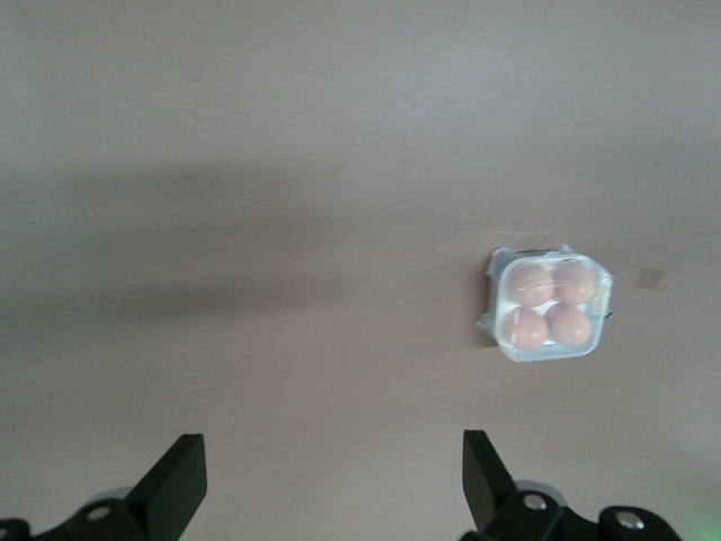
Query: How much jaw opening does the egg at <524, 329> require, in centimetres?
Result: Just about 4.5 cm.
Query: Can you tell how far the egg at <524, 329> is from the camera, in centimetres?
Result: About 42.5 cm from the camera.
